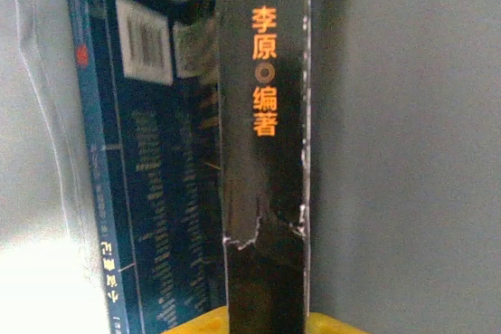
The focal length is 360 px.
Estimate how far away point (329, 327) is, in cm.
7.9
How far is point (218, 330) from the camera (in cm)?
7.8
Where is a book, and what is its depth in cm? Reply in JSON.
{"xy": [265, 14], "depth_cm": 5.2}
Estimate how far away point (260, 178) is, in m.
0.055
